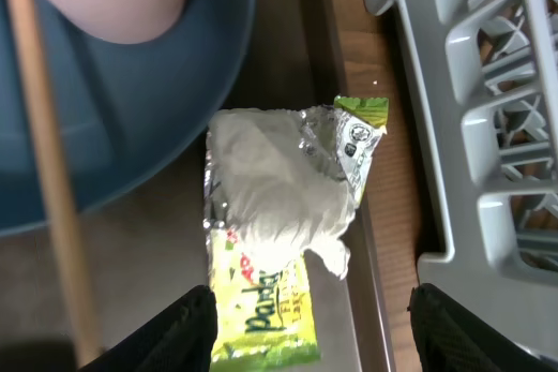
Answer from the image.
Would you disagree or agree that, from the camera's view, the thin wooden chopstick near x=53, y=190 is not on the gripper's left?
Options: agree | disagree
disagree
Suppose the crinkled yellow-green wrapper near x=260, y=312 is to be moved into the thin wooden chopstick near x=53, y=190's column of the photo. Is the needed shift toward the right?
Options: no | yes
no
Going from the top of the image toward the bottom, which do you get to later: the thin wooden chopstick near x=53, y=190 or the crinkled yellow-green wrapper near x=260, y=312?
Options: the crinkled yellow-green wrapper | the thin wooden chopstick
the crinkled yellow-green wrapper
